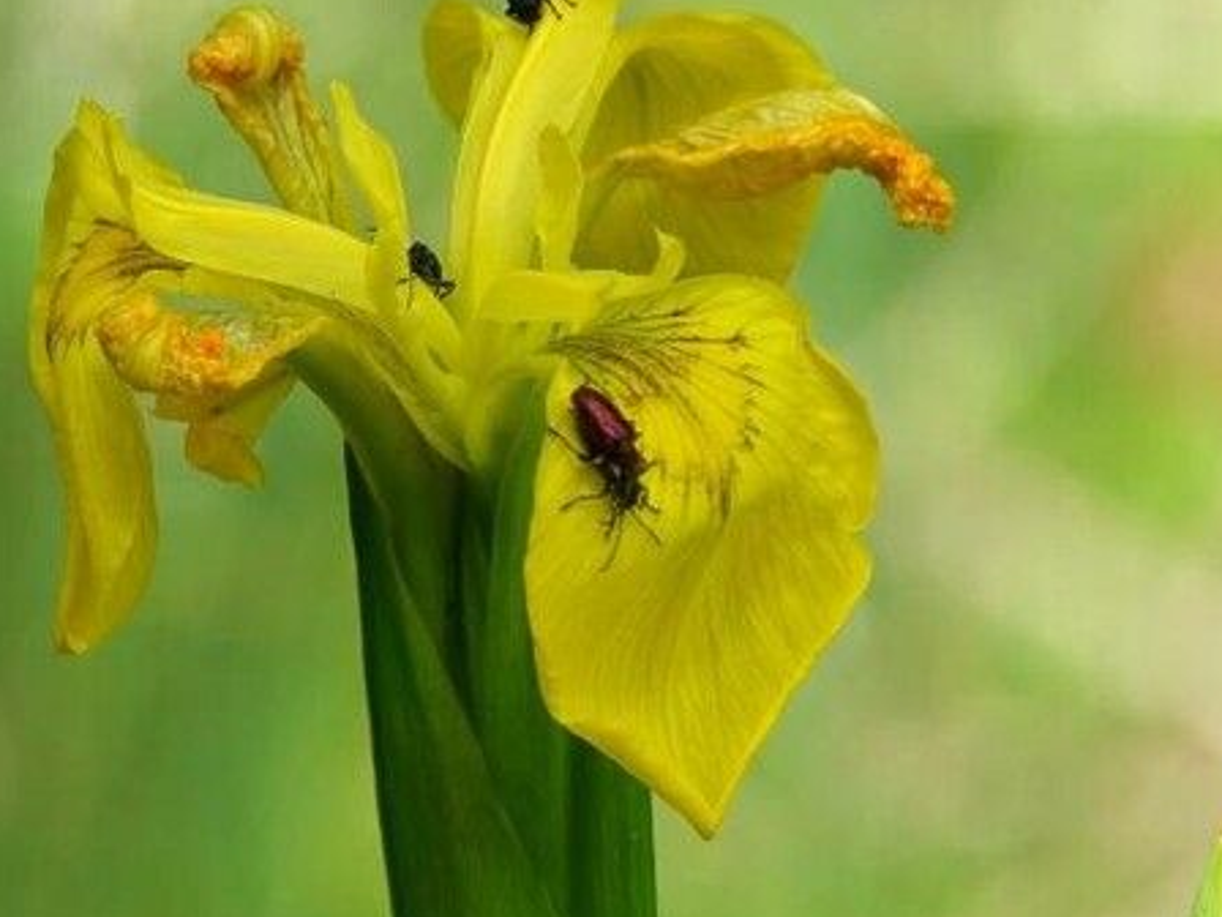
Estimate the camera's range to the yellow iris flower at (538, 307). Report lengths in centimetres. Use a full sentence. The yellow iris flower at (538, 307) lies at roughly 40.5 cm from the camera.
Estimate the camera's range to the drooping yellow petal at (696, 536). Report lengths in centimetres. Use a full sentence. The drooping yellow petal at (696, 536) lies at roughly 38.6 cm from the camera.
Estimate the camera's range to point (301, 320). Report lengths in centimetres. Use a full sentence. Point (301, 320) lies at roughly 40.1 cm from the camera.
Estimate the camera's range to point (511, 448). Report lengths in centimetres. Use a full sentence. Point (511, 448) lies at roughly 40.6 cm from the camera.
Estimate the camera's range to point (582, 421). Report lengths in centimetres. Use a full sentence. Point (582, 421) lies at roughly 38.7 cm from the camera.
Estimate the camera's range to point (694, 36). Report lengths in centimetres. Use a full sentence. Point (694, 36) lies at roughly 43.1 cm from the camera.
